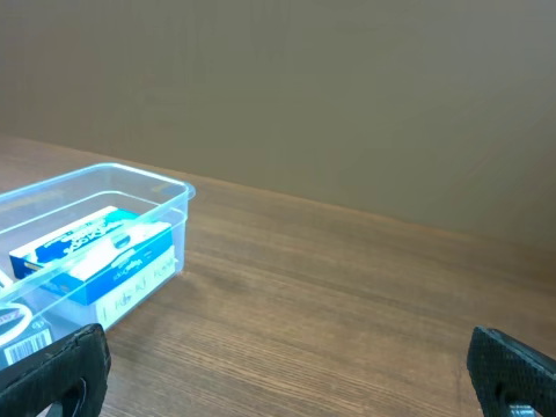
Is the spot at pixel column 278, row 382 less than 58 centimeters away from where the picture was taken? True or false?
True.
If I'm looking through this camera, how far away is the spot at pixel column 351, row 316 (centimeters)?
39.0 centimeters.
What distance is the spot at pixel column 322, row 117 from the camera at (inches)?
22.7 inches.
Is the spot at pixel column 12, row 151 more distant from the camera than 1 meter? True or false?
False.
